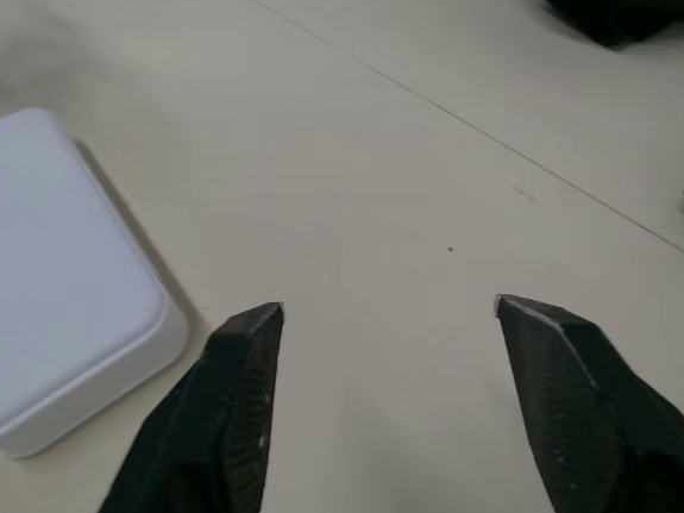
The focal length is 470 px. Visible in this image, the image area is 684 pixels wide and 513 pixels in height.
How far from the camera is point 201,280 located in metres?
0.221

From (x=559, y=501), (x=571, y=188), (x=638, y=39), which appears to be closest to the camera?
(x=559, y=501)

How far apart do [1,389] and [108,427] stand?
40mm

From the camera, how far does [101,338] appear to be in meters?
0.178

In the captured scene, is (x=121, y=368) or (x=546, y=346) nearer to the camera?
(x=546, y=346)

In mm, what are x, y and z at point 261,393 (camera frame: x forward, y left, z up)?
(77, 13, -23)

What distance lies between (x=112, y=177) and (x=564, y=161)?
25.3 centimetres

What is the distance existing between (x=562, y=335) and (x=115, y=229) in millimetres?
203

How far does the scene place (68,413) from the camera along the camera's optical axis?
0.583 feet

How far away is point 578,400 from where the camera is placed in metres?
0.066

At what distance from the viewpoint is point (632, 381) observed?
6.3 cm

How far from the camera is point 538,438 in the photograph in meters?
0.081

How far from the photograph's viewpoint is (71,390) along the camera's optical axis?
0.172 meters

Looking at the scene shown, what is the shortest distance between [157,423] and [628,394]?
6.4 centimetres

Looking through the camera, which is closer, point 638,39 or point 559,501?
point 559,501

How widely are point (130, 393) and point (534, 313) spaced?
16.9 cm

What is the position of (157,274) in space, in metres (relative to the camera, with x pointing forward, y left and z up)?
(0.226, 0.089, -0.009)

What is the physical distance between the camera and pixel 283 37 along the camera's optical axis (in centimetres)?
35.4

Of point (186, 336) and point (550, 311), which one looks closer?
point (550, 311)

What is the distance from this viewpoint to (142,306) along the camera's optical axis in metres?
0.188

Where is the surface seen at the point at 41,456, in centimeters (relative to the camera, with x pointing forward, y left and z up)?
(17.9, 11.7, -7.8)

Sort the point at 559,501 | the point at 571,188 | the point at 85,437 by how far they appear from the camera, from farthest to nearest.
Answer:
the point at 571,188 → the point at 85,437 → the point at 559,501

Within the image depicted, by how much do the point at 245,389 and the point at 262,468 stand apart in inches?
0.65
